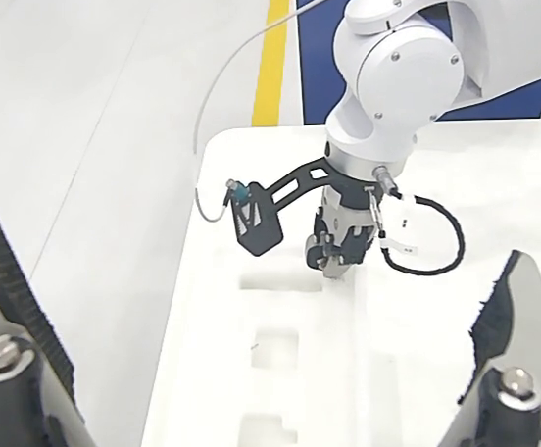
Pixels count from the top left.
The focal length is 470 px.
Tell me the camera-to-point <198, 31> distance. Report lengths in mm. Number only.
2181
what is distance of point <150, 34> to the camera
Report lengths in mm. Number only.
2210
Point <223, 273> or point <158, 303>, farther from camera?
point <158, 303>
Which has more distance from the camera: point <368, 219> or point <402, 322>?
point <402, 322>
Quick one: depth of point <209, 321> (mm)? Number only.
533
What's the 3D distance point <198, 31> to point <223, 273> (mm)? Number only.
1889
